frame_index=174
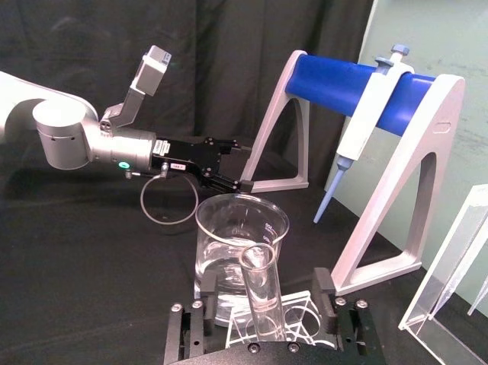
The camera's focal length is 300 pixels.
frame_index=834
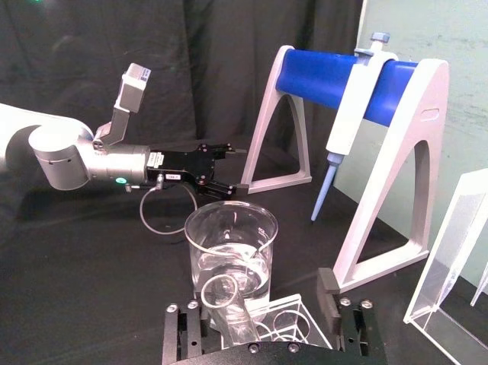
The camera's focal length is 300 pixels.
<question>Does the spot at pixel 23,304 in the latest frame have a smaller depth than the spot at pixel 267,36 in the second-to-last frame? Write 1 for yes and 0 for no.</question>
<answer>1</answer>
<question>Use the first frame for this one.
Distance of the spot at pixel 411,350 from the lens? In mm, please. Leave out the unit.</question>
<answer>325</answer>
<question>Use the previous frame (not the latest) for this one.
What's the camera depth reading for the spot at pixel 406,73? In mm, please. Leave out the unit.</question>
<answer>345</answer>
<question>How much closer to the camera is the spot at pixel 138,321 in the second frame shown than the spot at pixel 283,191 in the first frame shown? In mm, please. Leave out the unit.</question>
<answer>299</answer>
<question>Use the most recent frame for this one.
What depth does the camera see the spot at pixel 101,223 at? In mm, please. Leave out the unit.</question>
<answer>508</answer>
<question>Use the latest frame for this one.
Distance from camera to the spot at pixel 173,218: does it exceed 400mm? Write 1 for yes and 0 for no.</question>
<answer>1</answer>
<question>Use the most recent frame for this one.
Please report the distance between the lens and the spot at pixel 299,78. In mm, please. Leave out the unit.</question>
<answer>477</answer>
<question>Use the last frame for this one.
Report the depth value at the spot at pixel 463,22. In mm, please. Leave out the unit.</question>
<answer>616</answer>
